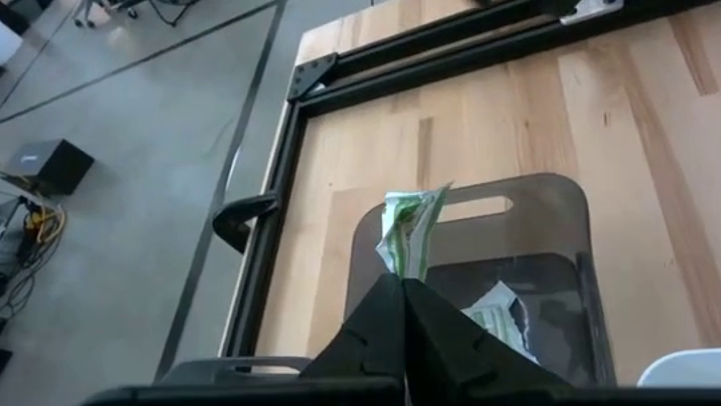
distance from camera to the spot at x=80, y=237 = 263.5 cm
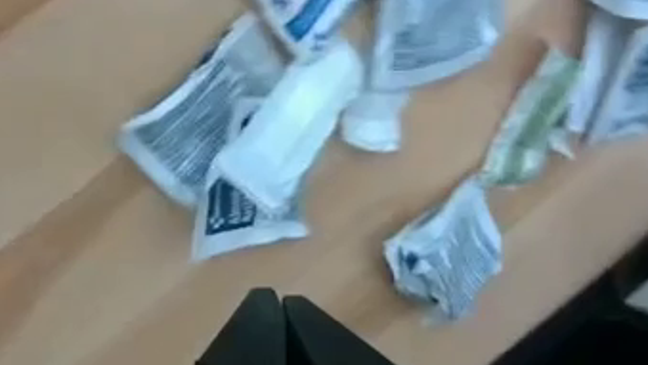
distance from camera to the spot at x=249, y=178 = 18.3 cm
